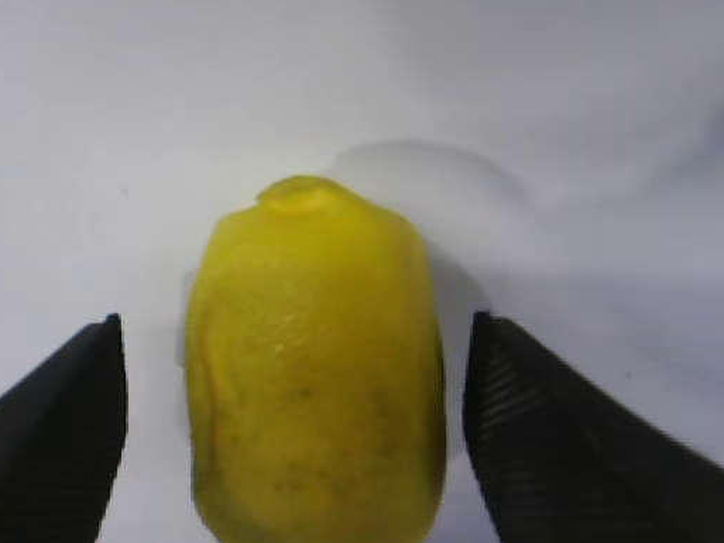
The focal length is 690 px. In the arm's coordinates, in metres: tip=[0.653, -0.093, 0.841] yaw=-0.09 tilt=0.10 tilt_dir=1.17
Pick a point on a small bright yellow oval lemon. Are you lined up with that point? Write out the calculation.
Small bright yellow oval lemon: pixel (312, 402)
Where the gripper would land: (294, 364)
Gap right in the image ~ 0.002 m
Gap up in the image ~ 0.009 m, ignoring height (the point only appears below the landing spot because of the viewpoint)
Image right, in the arm's axes = (cos(yaw), sin(yaw)) = (cos(-0.09), sin(-0.09)) = (0.996, -0.090)
Image up, in the arm's axes = (-sin(yaw), cos(yaw)) = (0.090, 0.996)
Move = gap right * image right + gap up * image up = 0.002 * (0.996, -0.090) + 0.009 * (0.090, 0.996) = (0.003, 0.009) m
New position = tip + move = (0.653, -0.093) + (0.003, 0.009) = (0.656, -0.084) m
Length of the move = sqrt(0.003**2 + 0.009**2) = 0.009 m
Lined up (within 0.02 m)? 0.009 < 0.02, so yes
